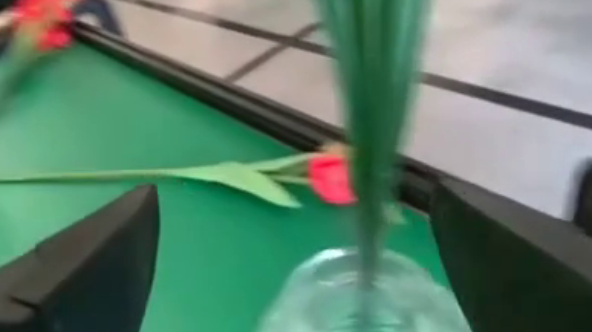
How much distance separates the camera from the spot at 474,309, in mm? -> 95 mm or so.
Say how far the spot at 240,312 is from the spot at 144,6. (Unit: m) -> 3.124 m
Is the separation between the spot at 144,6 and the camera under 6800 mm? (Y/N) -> Y
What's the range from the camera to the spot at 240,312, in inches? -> The depth is 10.8 in.
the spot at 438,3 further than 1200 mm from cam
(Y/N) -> Y
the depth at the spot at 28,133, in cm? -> Approximately 45.5 cm.
